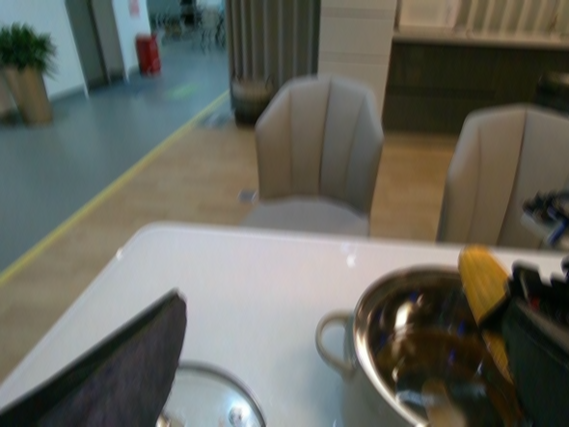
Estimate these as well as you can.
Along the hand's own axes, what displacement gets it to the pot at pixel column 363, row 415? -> right: 45 millimeters; down: 273 millimeters; forward: 153 millimeters
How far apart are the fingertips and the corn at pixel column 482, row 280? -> 297 millimeters
